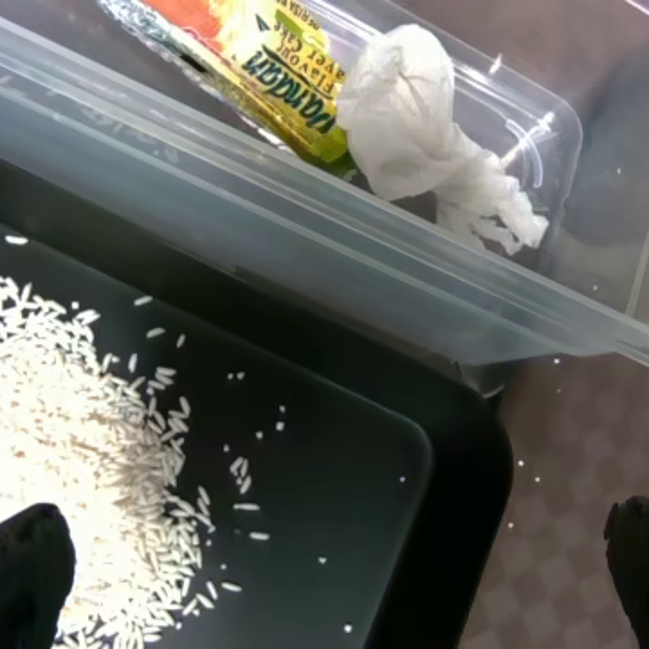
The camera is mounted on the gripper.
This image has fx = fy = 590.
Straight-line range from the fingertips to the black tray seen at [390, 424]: 122 millimetres.
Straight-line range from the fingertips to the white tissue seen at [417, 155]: 129 millimetres.
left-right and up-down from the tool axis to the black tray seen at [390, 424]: 21 millimetres right, 55 millimetres down.
